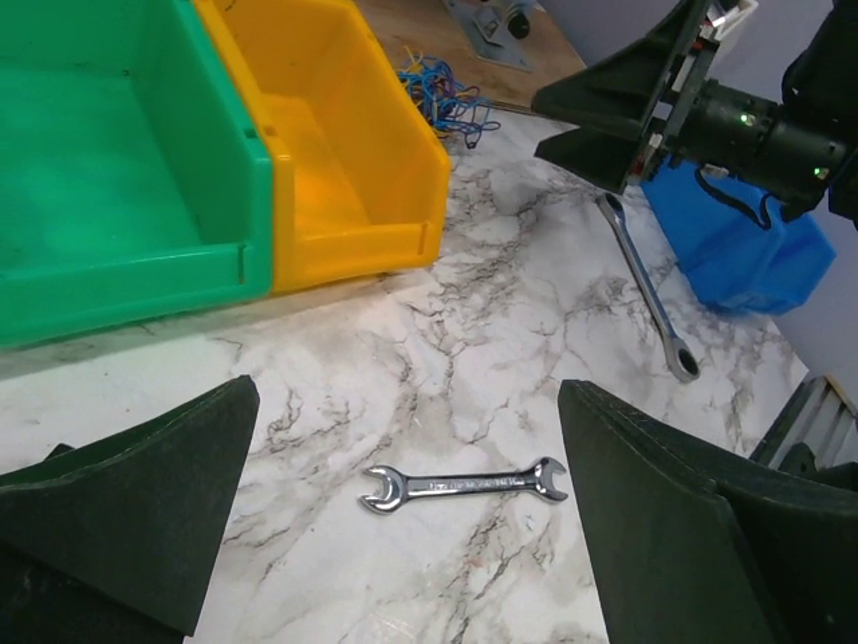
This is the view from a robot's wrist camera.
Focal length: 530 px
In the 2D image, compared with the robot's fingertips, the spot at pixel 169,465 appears lower.
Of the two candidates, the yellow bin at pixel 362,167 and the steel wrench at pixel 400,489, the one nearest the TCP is the steel wrench.
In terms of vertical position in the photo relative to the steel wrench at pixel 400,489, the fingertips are further up.
